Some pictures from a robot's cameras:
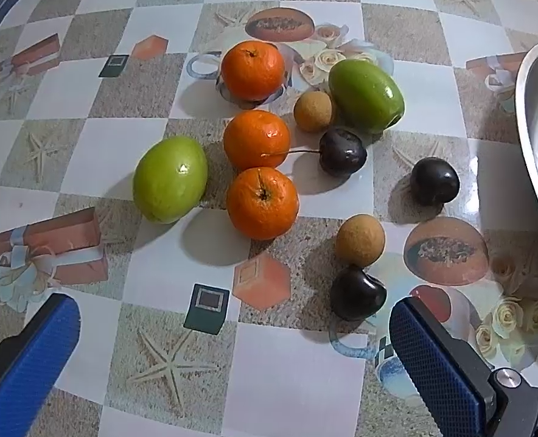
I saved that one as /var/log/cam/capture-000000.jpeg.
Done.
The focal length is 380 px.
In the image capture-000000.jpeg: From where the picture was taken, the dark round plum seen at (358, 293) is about 167mm away.
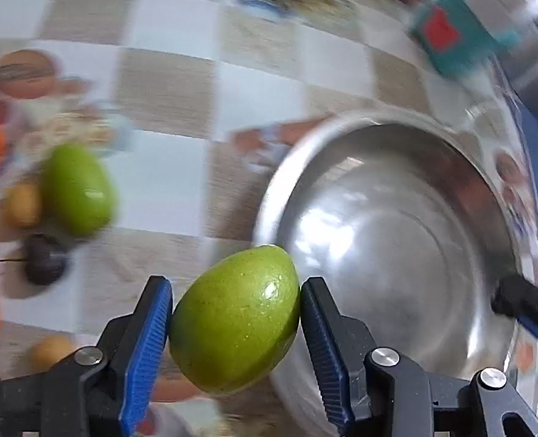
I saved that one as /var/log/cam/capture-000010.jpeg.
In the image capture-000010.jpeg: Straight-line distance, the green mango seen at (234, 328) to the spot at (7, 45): 238mm.
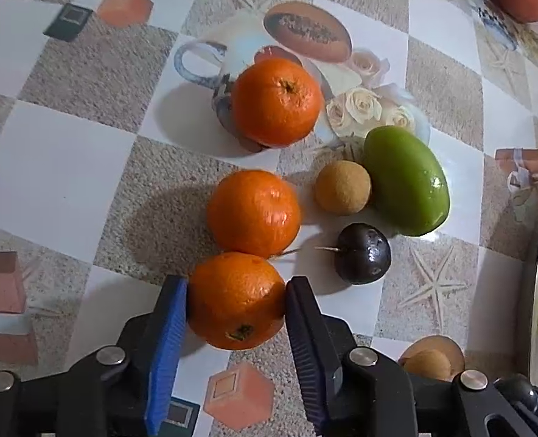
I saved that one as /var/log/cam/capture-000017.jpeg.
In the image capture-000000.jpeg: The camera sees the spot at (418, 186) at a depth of 189mm.
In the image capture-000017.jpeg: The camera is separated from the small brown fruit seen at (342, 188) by 156mm.
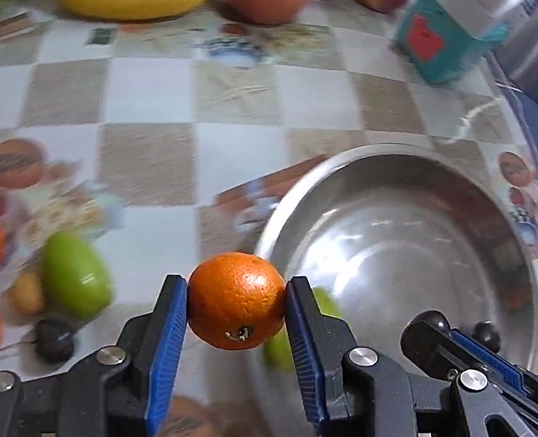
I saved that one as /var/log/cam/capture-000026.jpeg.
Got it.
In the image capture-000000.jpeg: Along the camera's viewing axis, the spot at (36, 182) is 224mm out.
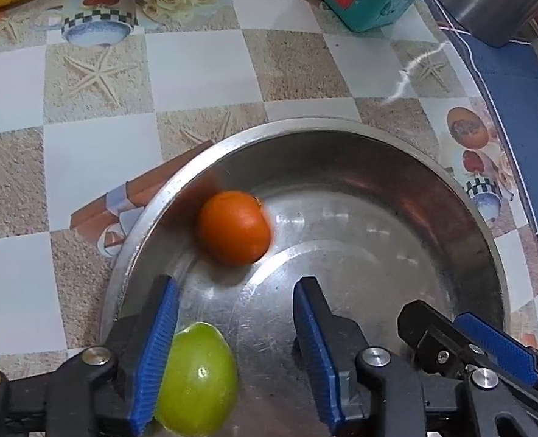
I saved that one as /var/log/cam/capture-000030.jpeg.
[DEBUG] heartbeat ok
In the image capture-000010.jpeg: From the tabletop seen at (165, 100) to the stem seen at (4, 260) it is 136mm.
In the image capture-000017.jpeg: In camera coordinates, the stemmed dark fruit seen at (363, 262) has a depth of 155mm.
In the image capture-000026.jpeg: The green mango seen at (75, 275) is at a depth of 172mm.
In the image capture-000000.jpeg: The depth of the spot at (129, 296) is 192mm.
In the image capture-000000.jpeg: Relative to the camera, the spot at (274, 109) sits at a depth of 230mm.
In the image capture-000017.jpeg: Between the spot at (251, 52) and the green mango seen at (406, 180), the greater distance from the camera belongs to the spot at (251, 52).
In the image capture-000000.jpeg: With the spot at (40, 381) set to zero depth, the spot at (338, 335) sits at 103mm.
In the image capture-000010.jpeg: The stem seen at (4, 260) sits 150mm from the camera.
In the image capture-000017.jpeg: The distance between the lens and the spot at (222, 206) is 135mm.
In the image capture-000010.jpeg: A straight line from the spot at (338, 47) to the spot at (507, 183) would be 219mm long.
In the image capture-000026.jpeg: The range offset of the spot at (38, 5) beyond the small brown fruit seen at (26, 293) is 90mm.
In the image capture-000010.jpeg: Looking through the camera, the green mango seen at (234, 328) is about 99mm away.
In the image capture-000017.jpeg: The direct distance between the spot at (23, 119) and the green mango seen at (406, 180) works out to 176mm.
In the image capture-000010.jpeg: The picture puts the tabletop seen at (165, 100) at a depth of 220mm.
